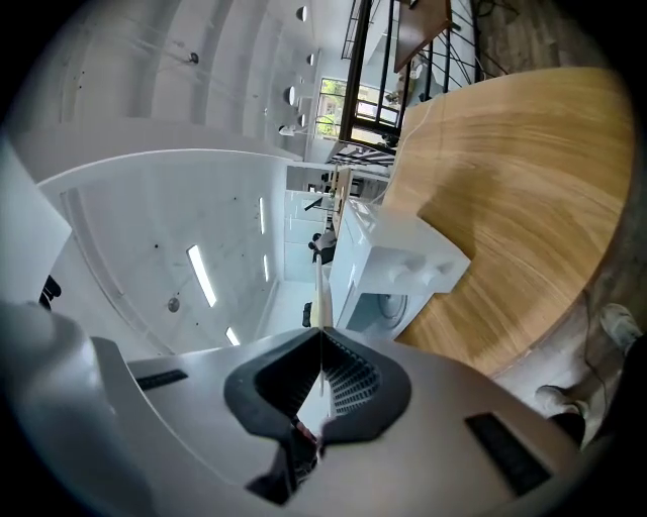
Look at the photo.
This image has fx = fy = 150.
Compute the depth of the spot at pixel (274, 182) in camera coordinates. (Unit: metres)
4.746 meters

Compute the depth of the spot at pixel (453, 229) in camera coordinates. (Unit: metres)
0.324 meters

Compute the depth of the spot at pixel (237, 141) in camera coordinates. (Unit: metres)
1.418 meters

